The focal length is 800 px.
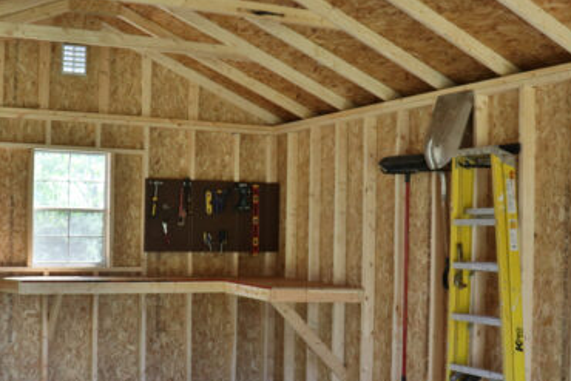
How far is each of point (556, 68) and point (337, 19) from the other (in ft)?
5.02

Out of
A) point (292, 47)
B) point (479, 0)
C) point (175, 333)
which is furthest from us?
point (175, 333)

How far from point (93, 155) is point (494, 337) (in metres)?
4.24

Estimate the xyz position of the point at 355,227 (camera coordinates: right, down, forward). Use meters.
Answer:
(0.62, 0.33, 7.01)

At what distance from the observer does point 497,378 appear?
5.03 meters

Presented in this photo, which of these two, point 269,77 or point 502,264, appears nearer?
point 502,264

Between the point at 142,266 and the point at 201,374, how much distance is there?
4.19ft

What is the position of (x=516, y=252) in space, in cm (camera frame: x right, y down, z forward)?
(143, 38, 494)

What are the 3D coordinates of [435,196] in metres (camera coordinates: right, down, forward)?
(1.11, 0.05, 5.88)

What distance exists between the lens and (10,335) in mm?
7315

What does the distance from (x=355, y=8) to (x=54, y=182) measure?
11.6 ft

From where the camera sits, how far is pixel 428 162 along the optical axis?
5685 millimetres

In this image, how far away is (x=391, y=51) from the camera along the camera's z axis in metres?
5.74

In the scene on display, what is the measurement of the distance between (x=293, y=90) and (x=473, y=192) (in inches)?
103

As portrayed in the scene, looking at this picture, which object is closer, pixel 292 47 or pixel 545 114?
pixel 545 114

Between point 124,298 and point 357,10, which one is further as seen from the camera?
point 124,298

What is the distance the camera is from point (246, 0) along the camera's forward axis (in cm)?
577

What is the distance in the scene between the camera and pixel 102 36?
20.8 ft

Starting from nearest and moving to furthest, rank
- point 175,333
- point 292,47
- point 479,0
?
point 479,0, point 292,47, point 175,333

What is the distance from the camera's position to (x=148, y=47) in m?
6.53

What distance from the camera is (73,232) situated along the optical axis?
297 inches

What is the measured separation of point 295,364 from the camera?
26.0ft

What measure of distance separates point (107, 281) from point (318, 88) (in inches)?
98.1
